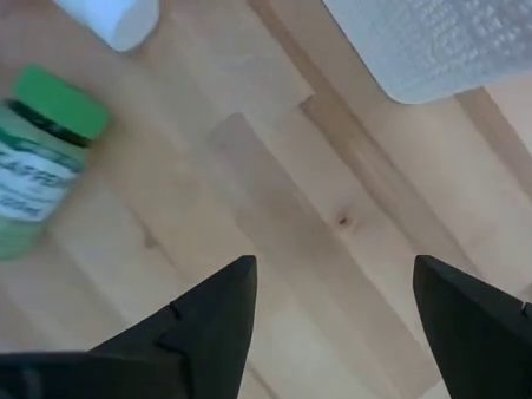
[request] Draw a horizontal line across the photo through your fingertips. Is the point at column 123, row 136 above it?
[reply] Yes.
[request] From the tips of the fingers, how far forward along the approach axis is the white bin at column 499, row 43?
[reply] 2.4 centimetres.
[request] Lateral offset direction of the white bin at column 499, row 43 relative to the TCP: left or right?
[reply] Right.
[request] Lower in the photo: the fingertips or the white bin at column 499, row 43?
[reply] The fingertips.
